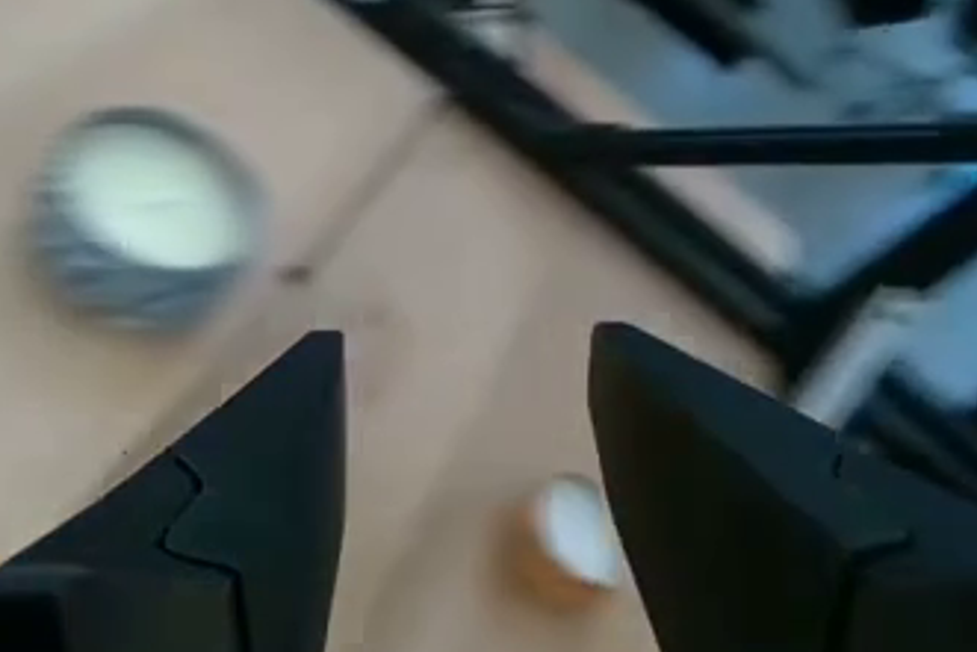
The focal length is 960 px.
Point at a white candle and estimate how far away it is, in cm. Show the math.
Location: (157, 207)
Endpoints: (69, 194), (240, 194)
Size in the image = 240 − 69 = 171 px
Physical size ≈ 5.1 cm
Distance = focal length × physical size ÷ size in the image = 960 × 5.1 ÷ 171 = 28.6 cm
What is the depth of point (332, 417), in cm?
9.2
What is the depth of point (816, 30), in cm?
97.0
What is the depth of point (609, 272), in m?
0.664
